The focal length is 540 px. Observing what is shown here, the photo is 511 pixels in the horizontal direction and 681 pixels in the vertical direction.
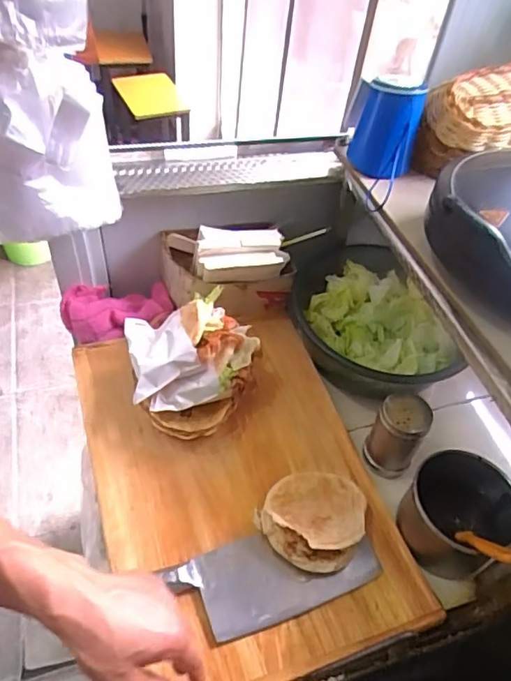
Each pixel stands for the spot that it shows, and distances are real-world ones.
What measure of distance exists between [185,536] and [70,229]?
385mm

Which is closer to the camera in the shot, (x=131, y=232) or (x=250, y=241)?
(x=250, y=241)

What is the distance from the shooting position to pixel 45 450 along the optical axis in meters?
1.492

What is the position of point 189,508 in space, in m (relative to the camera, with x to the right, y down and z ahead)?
(-0.077, 0.195, 0.624)

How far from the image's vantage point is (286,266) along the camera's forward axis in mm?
753

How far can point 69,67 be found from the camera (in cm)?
56.6

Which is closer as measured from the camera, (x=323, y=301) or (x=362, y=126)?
(x=362, y=126)

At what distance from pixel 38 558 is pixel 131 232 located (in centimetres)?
54.9

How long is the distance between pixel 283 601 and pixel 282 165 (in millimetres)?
563

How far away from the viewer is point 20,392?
1547mm

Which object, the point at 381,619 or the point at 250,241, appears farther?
the point at 250,241

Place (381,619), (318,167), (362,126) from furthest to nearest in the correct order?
(318,167), (362,126), (381,619)

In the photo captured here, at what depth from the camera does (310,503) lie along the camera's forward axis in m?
0.621

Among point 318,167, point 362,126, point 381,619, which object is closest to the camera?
point 381,619

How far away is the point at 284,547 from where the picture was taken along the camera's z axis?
58.7 cm

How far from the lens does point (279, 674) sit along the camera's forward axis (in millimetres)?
518

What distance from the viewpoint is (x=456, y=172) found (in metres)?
0.582

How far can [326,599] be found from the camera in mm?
569

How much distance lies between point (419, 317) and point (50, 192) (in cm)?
51.7

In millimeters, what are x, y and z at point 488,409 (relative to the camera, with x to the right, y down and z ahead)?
(497, 147, 1147)

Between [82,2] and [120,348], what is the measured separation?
0.418 meters

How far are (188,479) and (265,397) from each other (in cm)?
14.7

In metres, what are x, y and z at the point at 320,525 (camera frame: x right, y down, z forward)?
(0.071, 0.201, 0.587)
